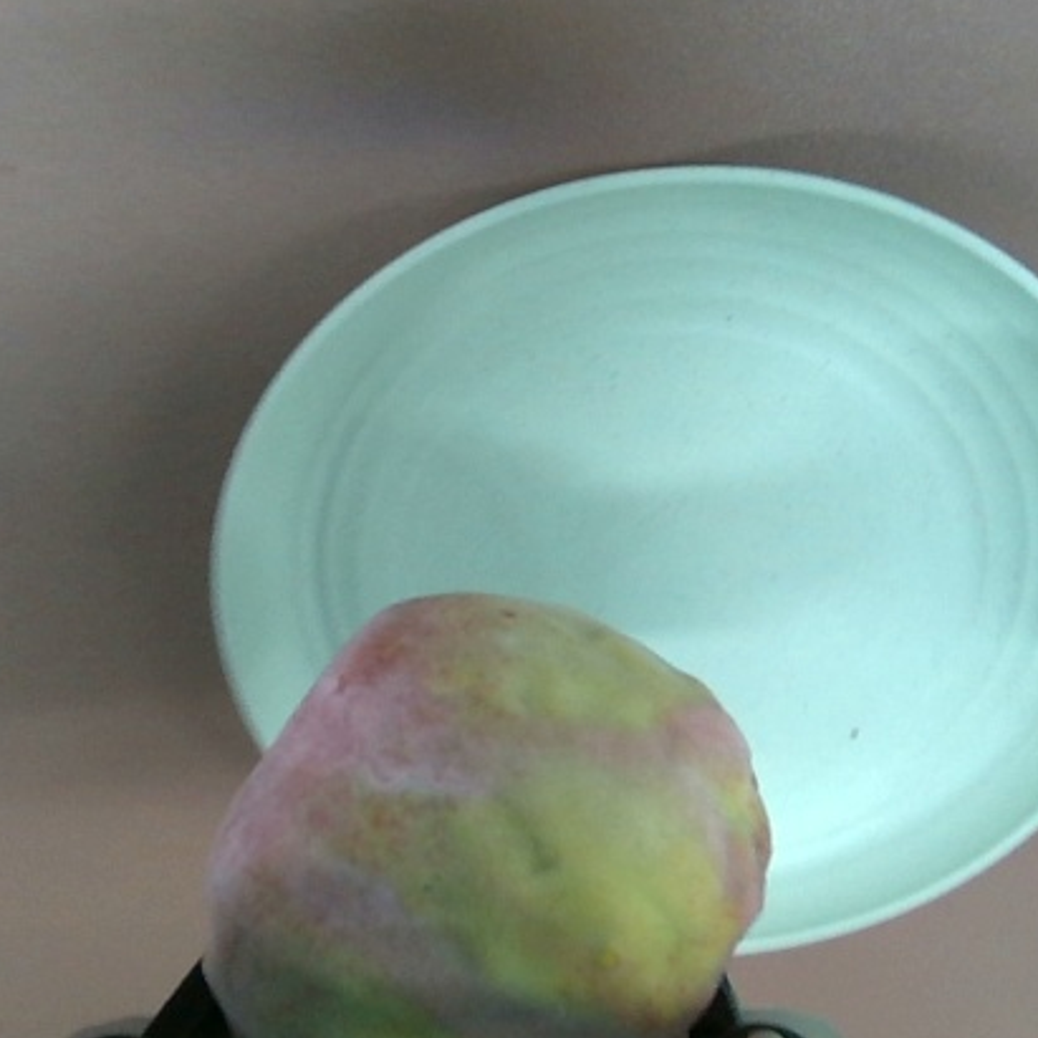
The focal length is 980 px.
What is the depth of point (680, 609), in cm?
26.6
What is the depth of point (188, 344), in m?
0.24
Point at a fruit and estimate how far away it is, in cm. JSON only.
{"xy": [488, 859], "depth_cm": 11.4}
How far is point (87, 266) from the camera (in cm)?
22.7
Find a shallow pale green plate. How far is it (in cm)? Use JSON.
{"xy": [746, 415], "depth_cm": 23.4}
